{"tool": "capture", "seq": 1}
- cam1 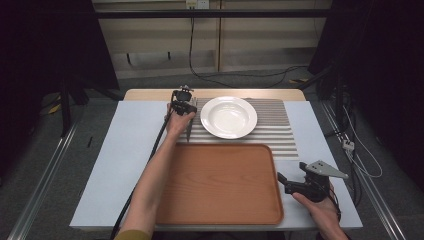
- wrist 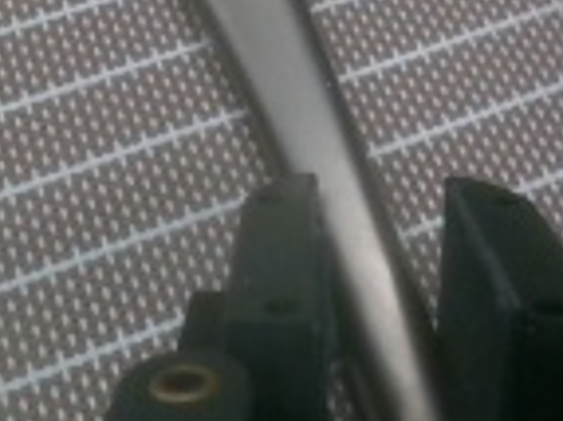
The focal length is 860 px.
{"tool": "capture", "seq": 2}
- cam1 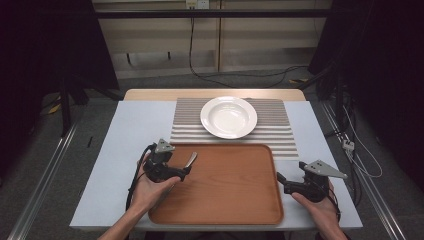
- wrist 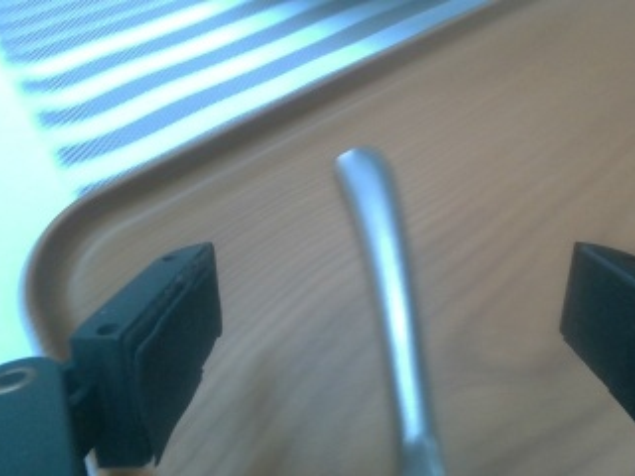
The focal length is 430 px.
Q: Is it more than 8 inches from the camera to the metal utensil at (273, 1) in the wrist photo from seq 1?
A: Nope.
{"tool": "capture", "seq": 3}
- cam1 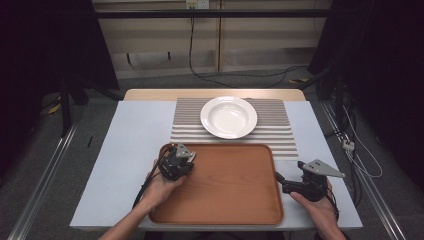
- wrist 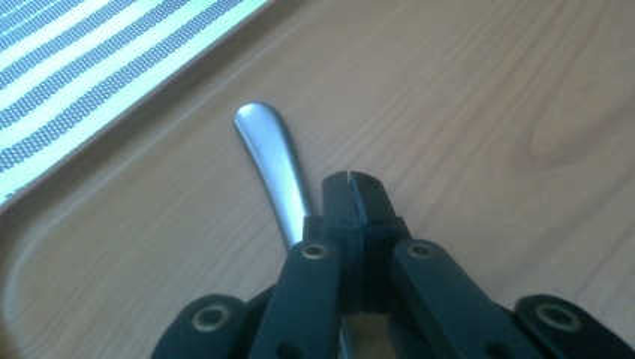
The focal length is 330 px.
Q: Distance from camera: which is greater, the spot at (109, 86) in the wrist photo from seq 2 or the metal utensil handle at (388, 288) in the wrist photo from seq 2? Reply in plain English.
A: The spot at (109, 86) in the wrist photo from seq 2, by depth.
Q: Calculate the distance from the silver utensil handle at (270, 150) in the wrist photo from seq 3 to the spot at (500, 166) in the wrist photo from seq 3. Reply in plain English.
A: It comes to 3.3 inches.
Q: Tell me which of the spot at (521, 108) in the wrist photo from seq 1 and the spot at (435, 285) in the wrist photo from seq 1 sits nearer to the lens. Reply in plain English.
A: The spot at (435, 285) in the wrist photo from seq 1 is nearer.
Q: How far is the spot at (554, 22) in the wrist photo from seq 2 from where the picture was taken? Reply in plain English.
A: Looks like 8.6 inches.
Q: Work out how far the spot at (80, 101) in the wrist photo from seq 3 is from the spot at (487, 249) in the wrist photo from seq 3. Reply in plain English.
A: approx 7.0 inches
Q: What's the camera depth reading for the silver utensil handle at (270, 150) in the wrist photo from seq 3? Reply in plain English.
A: Estimated at 4.8 inches.
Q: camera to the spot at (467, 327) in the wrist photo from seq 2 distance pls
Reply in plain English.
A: 5.6 inches.
